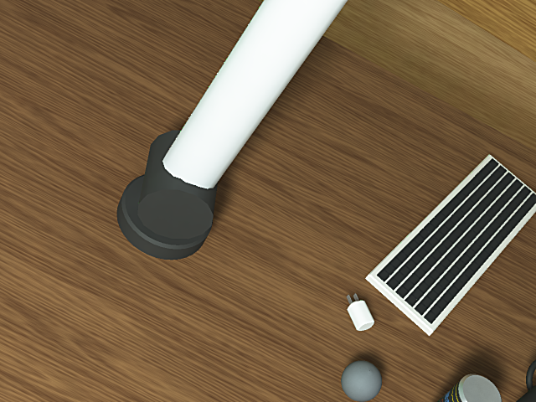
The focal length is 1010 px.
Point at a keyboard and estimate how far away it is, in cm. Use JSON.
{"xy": [455, 244], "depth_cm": 165.9}
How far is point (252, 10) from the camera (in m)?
1.862
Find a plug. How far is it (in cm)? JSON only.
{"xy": [359, 314], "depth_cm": 147.8}
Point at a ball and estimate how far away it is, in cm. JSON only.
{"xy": [361, 381], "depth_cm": 137.2}
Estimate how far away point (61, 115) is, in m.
1.532
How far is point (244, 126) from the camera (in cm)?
126.7
